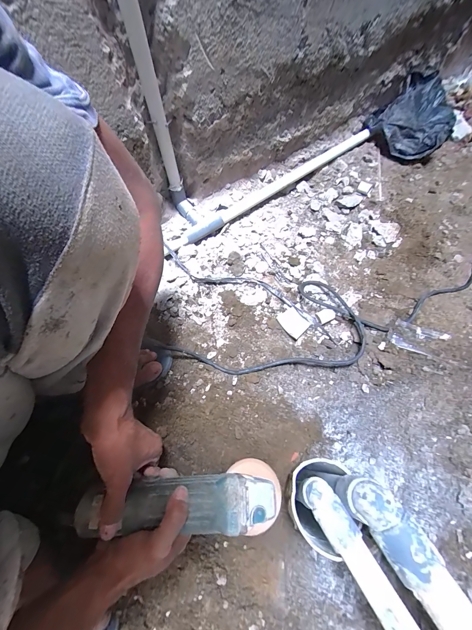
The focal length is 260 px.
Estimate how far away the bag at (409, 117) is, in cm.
77.0
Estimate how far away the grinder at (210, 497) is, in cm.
34.8
